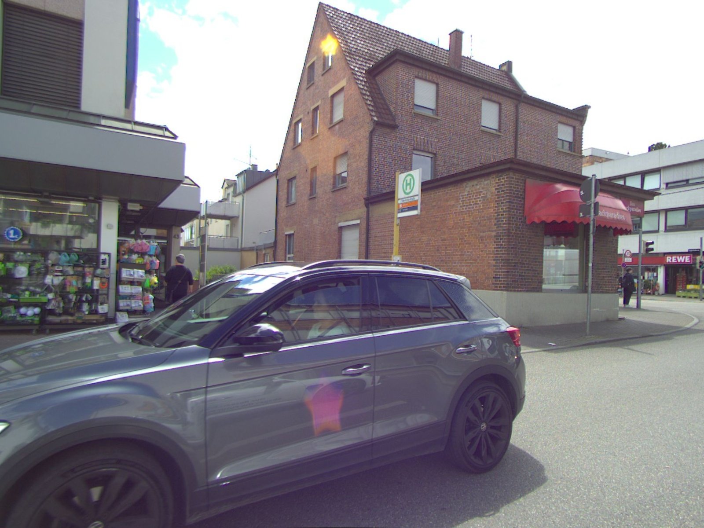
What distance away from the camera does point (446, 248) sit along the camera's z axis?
43.1ft

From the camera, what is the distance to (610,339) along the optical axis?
9.98 meters

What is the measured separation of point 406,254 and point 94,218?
9389 mm

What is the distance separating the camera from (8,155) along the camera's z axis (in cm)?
707

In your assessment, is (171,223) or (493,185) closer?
(493,185)

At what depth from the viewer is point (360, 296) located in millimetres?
3401

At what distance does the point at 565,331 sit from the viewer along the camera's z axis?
34.6 feet

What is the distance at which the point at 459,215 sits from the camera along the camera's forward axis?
41.7 feet

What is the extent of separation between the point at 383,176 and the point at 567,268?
755cm

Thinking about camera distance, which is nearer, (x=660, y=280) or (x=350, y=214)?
(x=350, y=214)

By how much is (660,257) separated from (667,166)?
7552 millimetres

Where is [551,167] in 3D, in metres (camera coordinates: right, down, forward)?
(5.39, -2.50, 11.86)

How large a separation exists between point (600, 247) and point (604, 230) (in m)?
0.55

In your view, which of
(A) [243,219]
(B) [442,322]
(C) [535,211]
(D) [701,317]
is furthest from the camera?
(A) [243,219]

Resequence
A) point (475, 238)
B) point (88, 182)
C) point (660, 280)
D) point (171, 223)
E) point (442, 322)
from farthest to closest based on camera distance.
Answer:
point (660, 280), point (171, 223), point (475, 238), point (88, 182), point (442, 322)

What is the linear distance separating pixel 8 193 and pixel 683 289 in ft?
143

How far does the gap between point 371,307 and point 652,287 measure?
44.2 metres

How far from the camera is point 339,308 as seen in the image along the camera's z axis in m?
4.16

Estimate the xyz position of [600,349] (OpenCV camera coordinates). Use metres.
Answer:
(4.97, 1.65, 8.79)

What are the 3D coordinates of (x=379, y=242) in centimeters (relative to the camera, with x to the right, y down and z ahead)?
(101, -78, 1628)

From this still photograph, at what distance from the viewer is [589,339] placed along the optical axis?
9.82 m

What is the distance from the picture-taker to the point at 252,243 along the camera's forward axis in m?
28.8

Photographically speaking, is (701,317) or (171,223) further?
(701,317)
